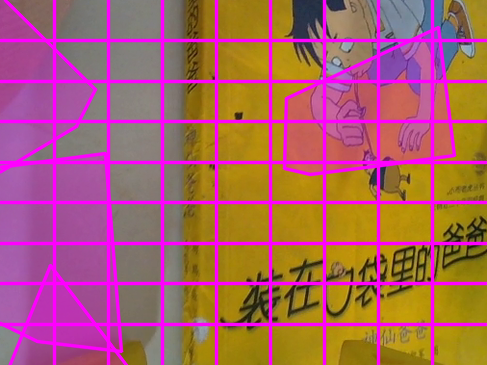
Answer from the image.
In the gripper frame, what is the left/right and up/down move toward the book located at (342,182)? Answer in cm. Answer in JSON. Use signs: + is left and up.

{"left_cm": -3.1, "up_cm": 3.1}

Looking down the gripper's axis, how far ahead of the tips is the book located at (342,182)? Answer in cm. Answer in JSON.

{"result_cm": 4.3}

